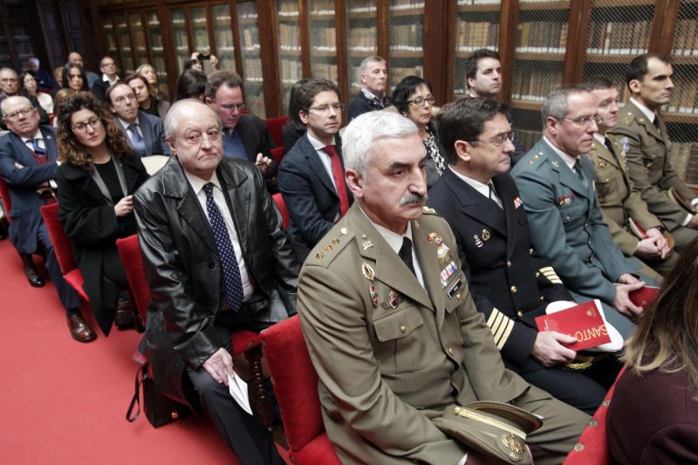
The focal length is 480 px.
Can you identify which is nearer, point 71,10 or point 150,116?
point 150,116

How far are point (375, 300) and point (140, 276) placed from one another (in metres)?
1.33

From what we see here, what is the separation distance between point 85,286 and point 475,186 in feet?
7.15

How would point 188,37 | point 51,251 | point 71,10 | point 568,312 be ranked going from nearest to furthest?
point 568,312, point 51,251, point 188,37, point 71,10

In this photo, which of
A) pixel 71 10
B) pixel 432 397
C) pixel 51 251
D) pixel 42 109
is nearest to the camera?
pixel 432 397

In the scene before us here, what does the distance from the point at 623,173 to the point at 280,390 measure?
2.41 meters

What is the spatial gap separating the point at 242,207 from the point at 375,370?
1072 mm

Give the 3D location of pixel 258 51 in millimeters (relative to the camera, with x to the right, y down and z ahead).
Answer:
(-1270, -2552, 6812)

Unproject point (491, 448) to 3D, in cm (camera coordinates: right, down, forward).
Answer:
(37, 56, 125)

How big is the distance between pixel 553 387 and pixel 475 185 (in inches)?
33.2

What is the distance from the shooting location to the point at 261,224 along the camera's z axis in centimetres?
220

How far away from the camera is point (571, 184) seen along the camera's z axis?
7.68 ft

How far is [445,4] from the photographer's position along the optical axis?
183 inches

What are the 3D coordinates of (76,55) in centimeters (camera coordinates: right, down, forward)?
(-441, -286, 783)

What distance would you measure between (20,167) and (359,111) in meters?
2.70

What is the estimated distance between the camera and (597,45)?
399cm

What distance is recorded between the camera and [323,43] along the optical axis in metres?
5.98

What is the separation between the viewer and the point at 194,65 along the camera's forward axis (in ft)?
19.4

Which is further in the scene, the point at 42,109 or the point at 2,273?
the point at 42,109

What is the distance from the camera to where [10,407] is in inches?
98.3

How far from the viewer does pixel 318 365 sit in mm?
1401

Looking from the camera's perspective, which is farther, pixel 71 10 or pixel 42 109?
pixel 71 10

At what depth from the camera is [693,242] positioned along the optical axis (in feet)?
3.35
